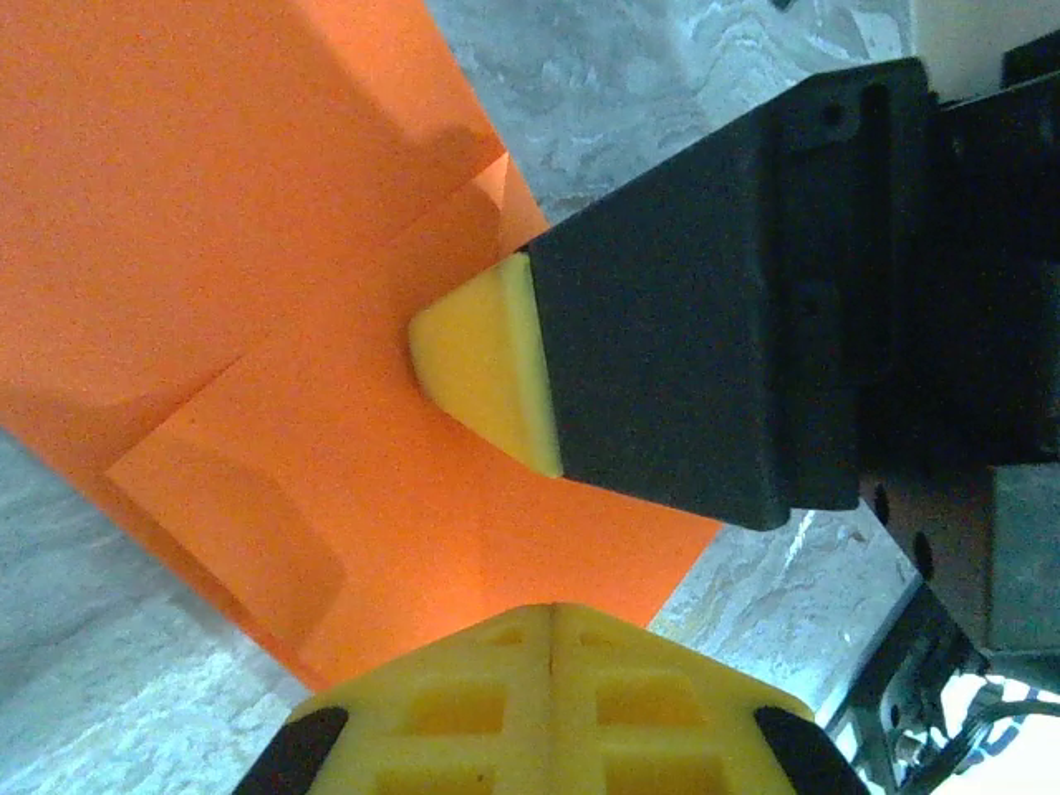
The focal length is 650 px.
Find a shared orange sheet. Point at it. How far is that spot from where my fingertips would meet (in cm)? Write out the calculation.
Where the fingertips would meet: pixel (547, 642), depth ≈ 9.3 cm
Shared orange sheet: pixel (244, 183), depth ≈ 10.6 cm
Forward = object depth - fingertip depth = 10.6 - 9.3 = 1.3 cm
Right of the fingertips ≈ -5.0 cm
Down from the fingertips ≈ -7.0 cm
Total distance = √(forward² + right² + down²) = √(1.3² + (-5.0)² + (-7.0)²) = 8.7 cm
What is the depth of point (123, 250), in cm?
9.7
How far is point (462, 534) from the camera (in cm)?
13.7
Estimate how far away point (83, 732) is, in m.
0.099
